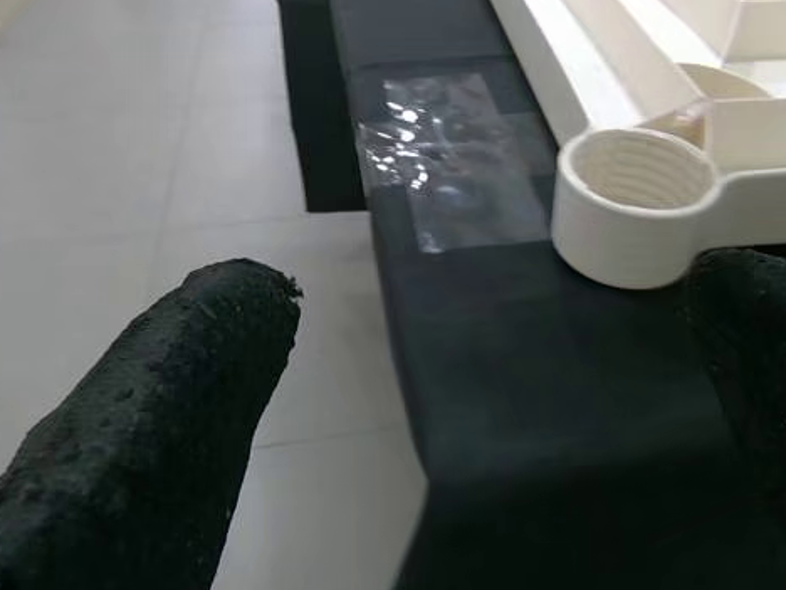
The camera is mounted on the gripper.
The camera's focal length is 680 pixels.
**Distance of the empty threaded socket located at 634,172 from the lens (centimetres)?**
approximately 25.9 centimetres

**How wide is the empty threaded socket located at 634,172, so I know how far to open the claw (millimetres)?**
approximately 51 millimetres

